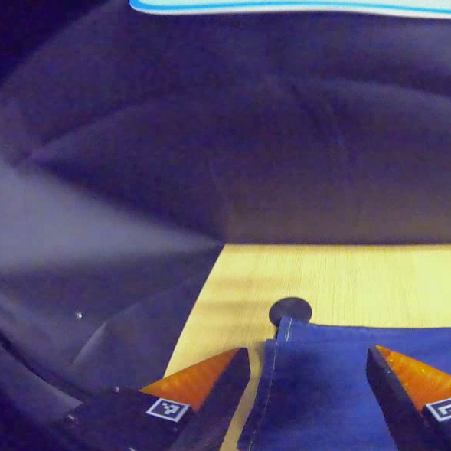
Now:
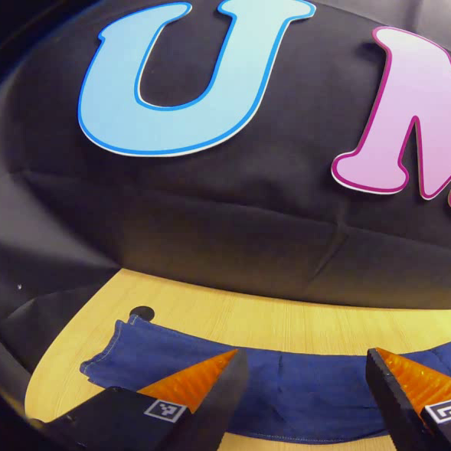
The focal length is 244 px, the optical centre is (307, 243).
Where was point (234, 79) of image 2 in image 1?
out of view
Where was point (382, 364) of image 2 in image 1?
on the gripper
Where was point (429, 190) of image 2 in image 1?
out of view
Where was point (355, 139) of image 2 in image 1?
out of view
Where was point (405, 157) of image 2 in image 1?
out of view
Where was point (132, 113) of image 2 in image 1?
out of view
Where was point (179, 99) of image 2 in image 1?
out of view
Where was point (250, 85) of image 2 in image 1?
out of view
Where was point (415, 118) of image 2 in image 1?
out of view
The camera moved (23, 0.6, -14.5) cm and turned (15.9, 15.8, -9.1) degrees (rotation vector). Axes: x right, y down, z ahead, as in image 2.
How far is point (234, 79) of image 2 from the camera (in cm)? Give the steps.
In image 1: out of view, so can't triangulate
Estimated depth ≈ 23.3 cm
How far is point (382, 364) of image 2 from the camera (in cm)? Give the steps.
In image 1: it moves with the camera, so can't triangulate
Estimated depth ≈ 12.4 cm
